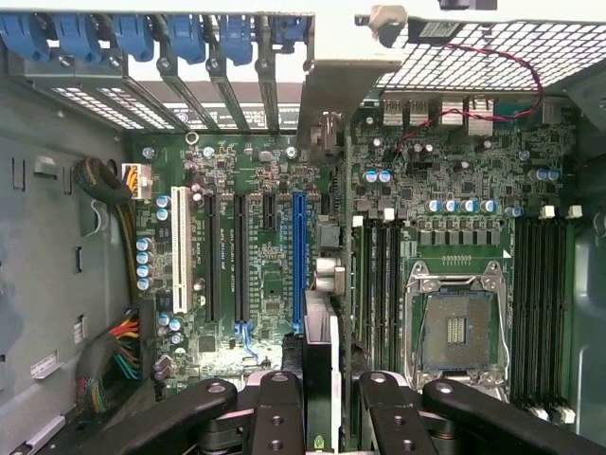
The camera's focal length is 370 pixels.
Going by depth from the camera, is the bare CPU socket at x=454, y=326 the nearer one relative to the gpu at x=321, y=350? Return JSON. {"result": false}
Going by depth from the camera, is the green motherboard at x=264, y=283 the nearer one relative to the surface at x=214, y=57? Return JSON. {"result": false}
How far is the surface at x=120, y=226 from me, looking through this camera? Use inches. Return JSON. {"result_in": 10.0}
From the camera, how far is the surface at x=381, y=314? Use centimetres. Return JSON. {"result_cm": 27.0}
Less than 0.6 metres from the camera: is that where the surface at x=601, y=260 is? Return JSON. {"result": true}
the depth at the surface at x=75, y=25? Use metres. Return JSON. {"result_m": 0.136}
